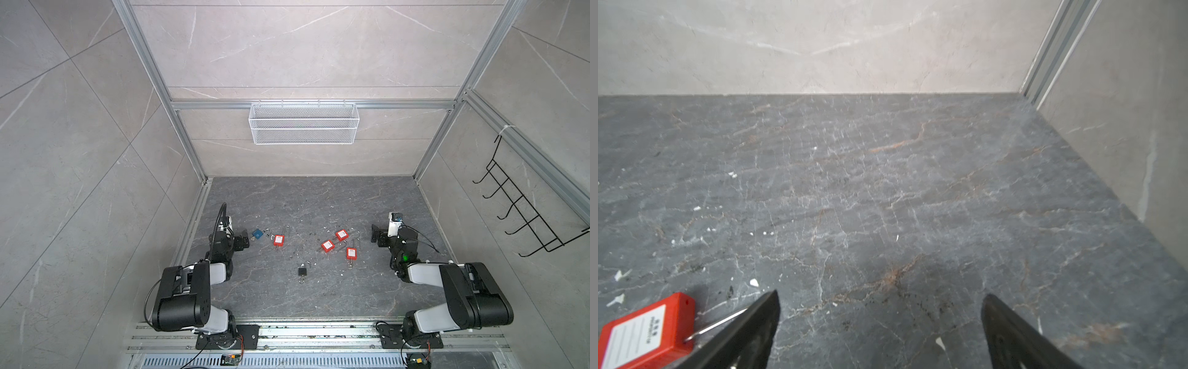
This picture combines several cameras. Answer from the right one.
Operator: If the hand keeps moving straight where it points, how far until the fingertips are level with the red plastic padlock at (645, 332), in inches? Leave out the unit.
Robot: 1.0
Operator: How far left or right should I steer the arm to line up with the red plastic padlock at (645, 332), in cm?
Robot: 16.1 left
